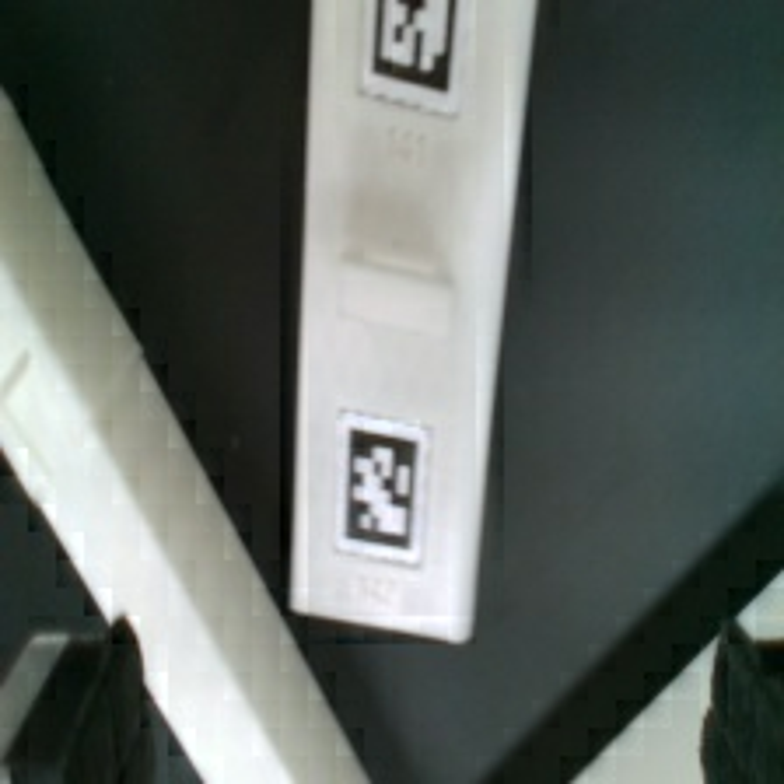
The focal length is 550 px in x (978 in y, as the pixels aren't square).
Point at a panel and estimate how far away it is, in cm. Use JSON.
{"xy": [414, 299], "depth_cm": 13.1}
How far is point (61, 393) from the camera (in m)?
0.135
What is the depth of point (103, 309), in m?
0.153
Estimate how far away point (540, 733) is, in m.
0.190
